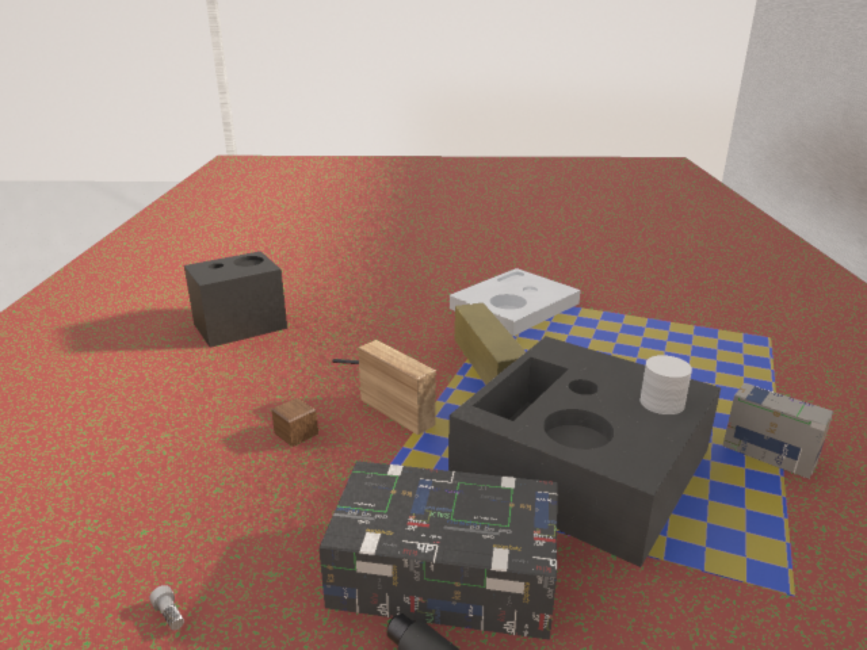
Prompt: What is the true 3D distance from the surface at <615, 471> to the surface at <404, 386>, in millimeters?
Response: About 187 mm

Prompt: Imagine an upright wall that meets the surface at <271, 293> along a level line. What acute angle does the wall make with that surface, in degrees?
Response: About 0°

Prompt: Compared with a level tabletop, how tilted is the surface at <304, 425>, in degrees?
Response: About 90°

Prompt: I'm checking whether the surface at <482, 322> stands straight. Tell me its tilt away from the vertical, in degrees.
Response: About 90°

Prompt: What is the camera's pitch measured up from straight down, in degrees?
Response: About 64°

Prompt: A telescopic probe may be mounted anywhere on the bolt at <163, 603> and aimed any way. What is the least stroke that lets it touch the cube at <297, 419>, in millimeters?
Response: About 152 mm

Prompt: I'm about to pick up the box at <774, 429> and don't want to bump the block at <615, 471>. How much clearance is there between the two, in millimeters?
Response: About 14 mm

